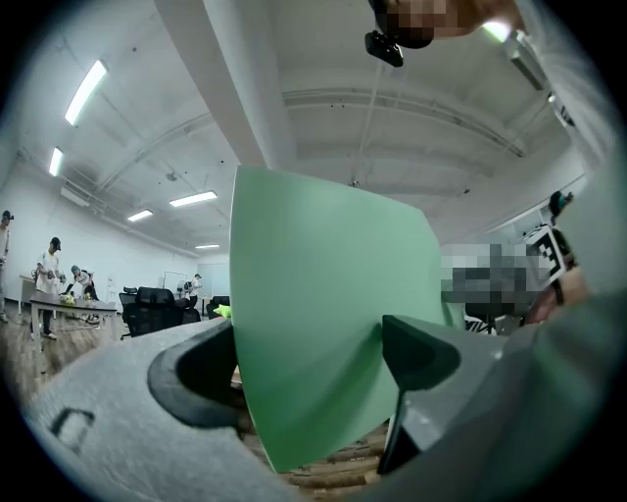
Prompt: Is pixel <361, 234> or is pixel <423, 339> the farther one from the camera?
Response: pixel <361, 234>

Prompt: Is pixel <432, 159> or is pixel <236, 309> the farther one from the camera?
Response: pixel <432, 159>

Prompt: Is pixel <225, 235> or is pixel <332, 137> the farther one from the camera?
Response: pixel <225, 235>

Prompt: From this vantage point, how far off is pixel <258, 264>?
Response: roughly 9.7 cm

